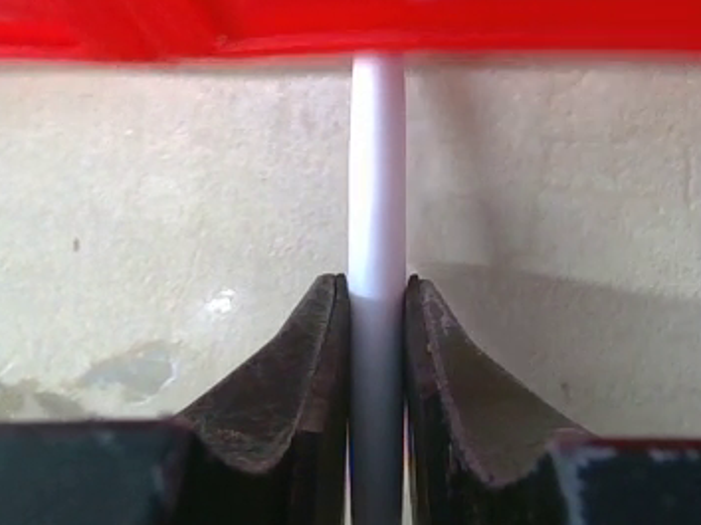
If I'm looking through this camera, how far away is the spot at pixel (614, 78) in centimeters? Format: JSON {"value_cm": 14.6}
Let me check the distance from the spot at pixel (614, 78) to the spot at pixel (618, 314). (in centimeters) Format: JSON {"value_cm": 4.7}
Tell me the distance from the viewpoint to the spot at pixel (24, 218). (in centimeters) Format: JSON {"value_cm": 21.2}
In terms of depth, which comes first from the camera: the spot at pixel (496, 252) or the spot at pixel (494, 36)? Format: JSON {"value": "spot at pixel (494, 36)"}
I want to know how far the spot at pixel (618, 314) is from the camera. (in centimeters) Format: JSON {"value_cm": 15.5}
